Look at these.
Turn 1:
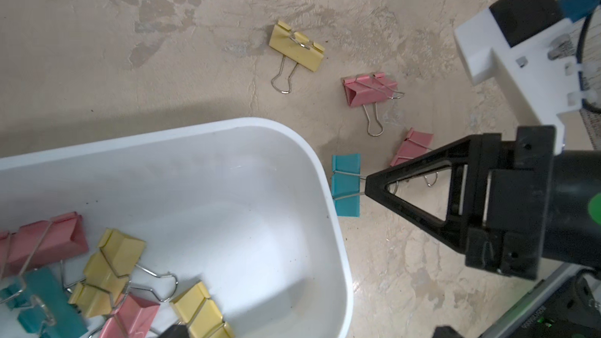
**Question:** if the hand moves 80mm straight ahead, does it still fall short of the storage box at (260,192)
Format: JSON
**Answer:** {"answer": true}

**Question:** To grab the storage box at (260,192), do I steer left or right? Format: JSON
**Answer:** {"answer": "left"}

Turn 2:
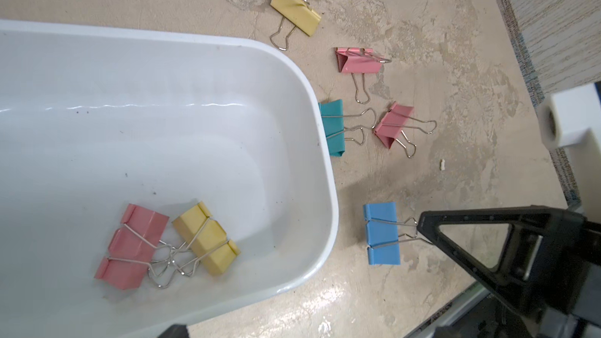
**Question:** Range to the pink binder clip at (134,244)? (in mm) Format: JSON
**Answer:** {"answer_mm": 175}

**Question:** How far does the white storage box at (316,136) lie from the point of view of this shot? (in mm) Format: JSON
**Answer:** {"answer_mm": 189}

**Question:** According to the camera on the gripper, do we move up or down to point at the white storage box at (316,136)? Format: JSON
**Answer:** {"answer": "up"}

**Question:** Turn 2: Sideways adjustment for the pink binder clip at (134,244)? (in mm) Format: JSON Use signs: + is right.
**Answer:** {"right_mm": -123}

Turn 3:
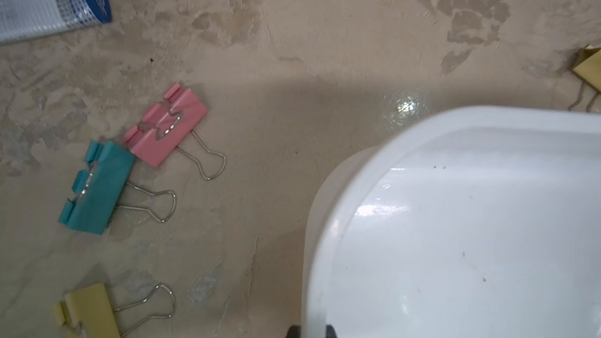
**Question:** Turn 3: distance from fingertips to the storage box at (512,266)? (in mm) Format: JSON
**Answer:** {"answer_mm": 137}

